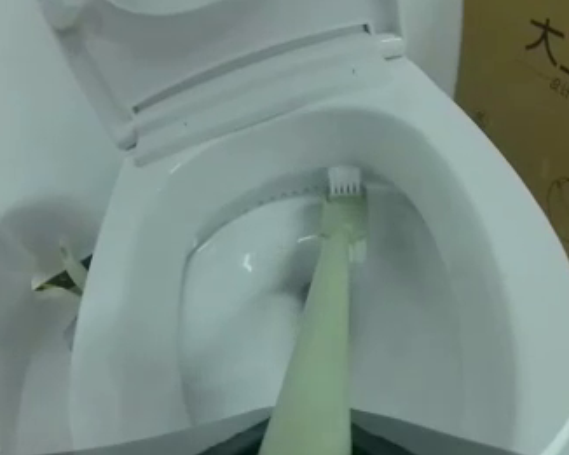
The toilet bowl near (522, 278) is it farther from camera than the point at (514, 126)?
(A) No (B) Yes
(A) No
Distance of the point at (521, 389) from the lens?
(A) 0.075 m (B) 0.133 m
(A) 0.075 m
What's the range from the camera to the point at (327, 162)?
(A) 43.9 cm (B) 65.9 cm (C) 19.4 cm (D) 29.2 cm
(D) 29.2 cm
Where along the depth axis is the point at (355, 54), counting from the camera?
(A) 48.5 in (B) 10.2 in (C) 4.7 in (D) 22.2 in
(B) 10.2 in
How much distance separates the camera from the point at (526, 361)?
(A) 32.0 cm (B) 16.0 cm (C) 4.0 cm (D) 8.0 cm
(D) 8.0 cm
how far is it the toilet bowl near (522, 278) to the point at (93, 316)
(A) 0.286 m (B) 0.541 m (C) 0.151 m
(A) 0.286 m
